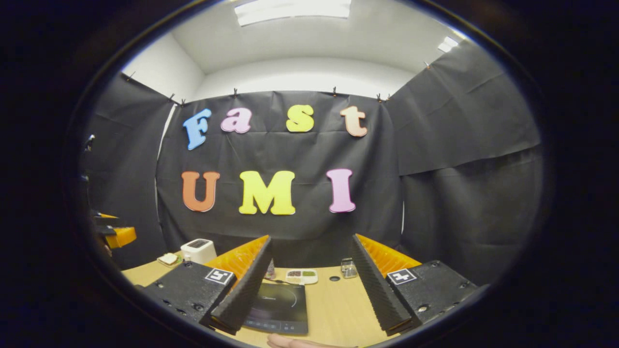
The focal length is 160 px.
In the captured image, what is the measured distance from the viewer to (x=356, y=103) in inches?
44.80

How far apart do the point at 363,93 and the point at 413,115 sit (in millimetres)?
622

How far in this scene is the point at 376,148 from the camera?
3.386 feet

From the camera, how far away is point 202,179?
0.912 metres

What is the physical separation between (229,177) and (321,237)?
2.427ft

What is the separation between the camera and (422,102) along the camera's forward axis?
67.6cm

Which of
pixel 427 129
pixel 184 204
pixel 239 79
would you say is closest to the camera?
pixel 427 129

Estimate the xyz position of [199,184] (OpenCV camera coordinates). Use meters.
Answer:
(-0.793, 0.059, 0.902)

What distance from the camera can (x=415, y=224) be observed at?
2.521 feet

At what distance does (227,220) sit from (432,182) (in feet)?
4.144

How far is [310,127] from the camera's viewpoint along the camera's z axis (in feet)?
3.493

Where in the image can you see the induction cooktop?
(280, 309)

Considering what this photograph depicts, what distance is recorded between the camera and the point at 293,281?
1.890 ft

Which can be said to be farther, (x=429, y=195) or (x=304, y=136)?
(x=304, y=136)

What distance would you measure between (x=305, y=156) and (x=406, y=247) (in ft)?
3.242

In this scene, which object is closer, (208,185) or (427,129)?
(427,129)

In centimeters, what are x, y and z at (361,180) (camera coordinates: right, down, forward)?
(33.5, 2.2, 97.4)

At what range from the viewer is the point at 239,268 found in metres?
0.084
